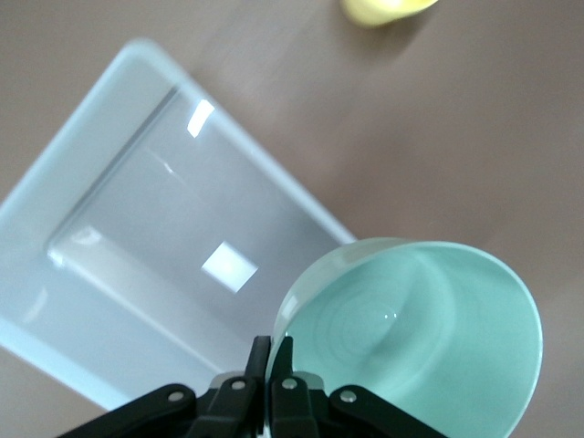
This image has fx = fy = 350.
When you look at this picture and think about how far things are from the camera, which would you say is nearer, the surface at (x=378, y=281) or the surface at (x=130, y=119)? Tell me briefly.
That's the surface at (x=378, y=281).
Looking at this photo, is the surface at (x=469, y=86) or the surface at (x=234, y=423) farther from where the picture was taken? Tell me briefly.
the surface at (x=469, y=86)
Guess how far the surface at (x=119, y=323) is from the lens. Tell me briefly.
That's 350 millimetres.
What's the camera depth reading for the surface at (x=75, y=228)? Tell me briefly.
I'd estimate 343 millimetres.
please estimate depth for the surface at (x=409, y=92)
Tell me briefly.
318 millimetres or so.
